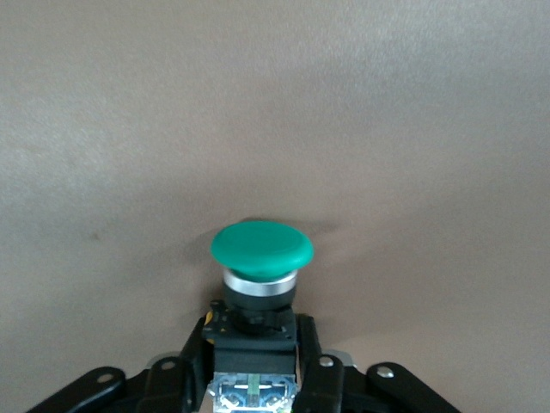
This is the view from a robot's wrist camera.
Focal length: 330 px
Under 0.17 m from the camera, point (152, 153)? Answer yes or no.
yes

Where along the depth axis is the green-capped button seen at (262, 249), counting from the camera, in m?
Roughly 0.121 m from the viewpoint.

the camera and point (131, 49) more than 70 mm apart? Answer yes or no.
yes

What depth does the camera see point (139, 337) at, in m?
That's 0.153 m.

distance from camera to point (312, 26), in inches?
That's 4.9 in.

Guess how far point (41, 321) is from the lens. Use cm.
Point (41, 321) sits about 14.8 cm away.

